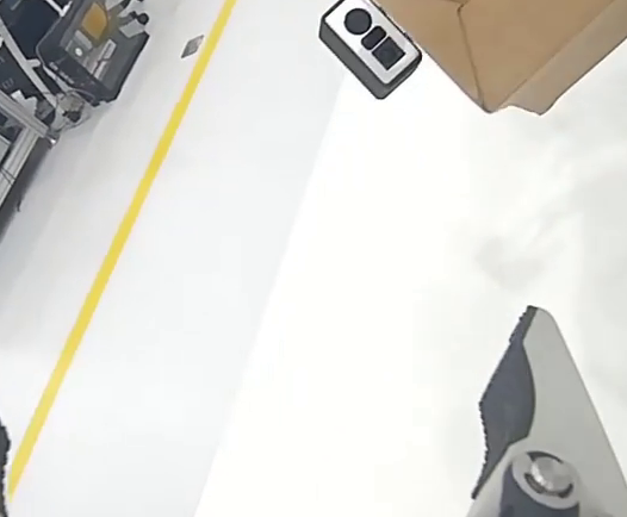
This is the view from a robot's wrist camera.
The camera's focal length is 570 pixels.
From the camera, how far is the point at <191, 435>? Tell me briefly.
Close to 1.57 m.
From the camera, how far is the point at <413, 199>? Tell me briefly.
Close to 0.69 m.
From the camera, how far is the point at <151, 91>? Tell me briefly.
Close to 2.78 m.
